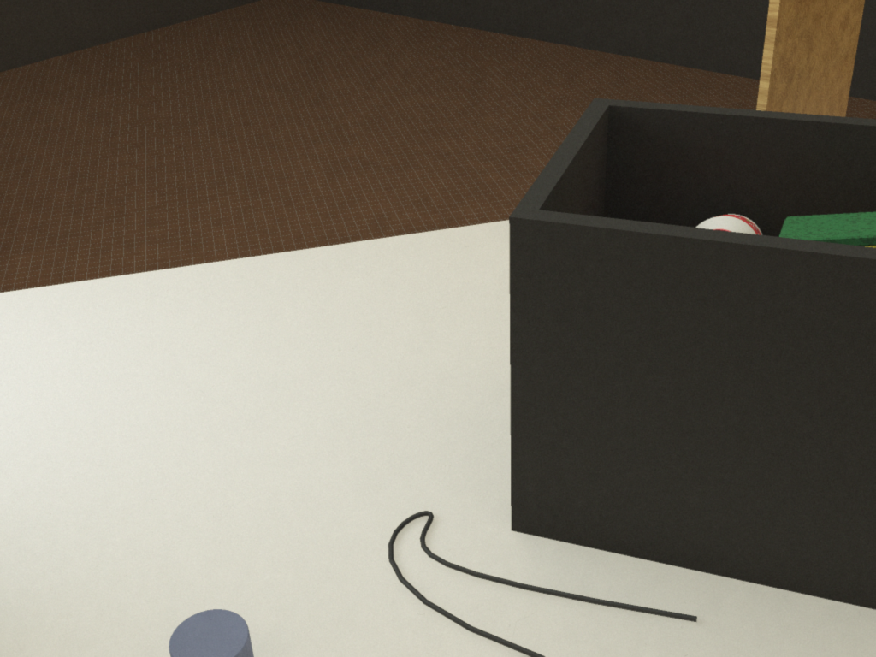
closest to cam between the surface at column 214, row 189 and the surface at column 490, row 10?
The surface at column 214, row 189.
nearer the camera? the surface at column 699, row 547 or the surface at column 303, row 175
The surface at column 699, row 547.
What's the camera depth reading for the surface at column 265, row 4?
15.3 feet.
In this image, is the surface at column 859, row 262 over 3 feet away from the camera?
No.
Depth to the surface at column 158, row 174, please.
9.7 feet.
